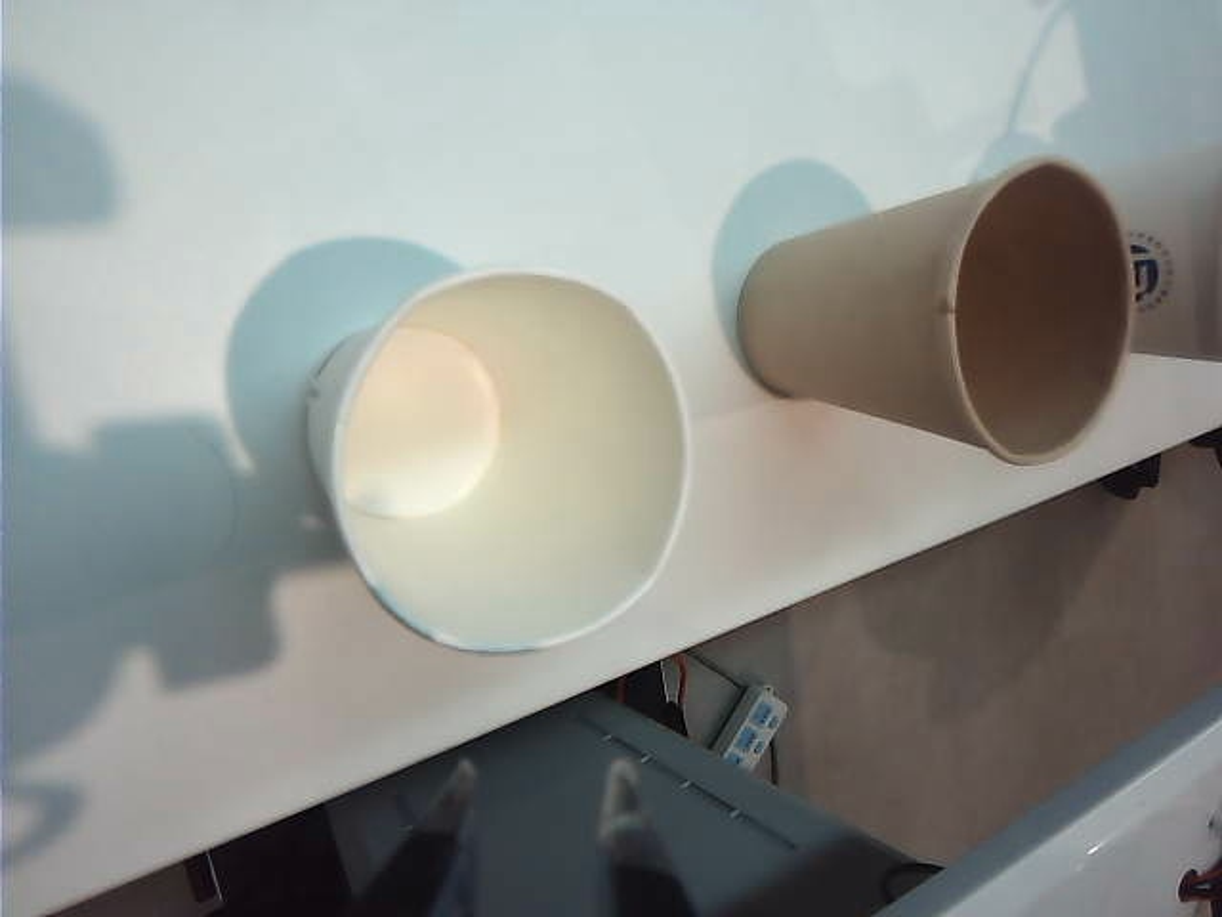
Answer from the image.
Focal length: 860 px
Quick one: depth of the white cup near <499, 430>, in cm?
Approximately 25.2 cm

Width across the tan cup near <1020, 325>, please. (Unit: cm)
Approximately 6.8 cm

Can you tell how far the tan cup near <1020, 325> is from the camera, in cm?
Approximately 26.1 cm

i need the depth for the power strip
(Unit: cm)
Approximately 127.6 cm

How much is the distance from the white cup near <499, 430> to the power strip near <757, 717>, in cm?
Approximately 111.8 cm

